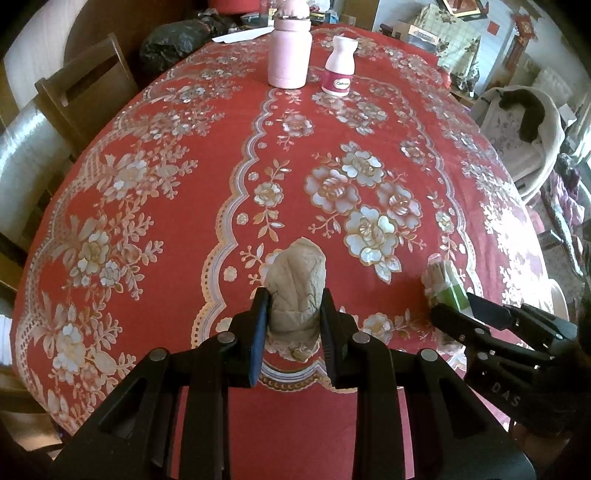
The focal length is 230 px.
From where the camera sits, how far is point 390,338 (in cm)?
15.6

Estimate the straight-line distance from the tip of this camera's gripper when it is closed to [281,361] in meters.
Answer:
0.052

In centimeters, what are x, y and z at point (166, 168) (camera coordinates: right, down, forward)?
(-14.1, -8.2, 21.9)

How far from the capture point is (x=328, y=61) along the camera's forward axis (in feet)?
0.920

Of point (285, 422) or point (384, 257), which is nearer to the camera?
point (285, 422)

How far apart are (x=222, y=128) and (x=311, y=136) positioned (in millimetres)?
113

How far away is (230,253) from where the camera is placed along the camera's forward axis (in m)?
0.179

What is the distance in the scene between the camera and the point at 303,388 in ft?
0.446

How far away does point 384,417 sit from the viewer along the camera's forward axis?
42 millimetres

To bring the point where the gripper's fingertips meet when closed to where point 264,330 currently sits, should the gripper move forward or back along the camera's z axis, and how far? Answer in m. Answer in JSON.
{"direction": "back", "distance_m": 0.036}

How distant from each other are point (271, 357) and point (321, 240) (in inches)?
4.03

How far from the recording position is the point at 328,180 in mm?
225

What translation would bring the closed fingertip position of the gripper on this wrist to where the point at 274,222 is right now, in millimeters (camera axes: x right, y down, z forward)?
(-15, -52, 66)

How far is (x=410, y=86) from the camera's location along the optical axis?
42.9 cm

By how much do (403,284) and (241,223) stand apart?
151 millimetres

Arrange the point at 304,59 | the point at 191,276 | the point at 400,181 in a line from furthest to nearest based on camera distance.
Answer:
the point at 304,59 > the point at 400,181 > the point at 191,276

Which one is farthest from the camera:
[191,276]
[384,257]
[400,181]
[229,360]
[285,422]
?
[400,181]

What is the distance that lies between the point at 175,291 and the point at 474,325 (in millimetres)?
218

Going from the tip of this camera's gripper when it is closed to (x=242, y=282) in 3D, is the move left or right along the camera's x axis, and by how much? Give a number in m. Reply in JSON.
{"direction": "left", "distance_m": 0.038}

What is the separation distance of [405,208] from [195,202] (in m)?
0.212

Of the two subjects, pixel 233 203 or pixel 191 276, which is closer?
pixel 191 276

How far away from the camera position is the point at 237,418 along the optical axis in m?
0.121

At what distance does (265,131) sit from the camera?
25.7cm

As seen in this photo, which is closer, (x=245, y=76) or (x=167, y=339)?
(x=167, y=339)

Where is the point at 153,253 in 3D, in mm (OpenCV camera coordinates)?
(-120, 10, 172)

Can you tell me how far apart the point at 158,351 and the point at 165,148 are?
25.3cm

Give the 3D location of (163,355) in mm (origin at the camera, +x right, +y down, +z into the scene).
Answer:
(-46, 41, 64)
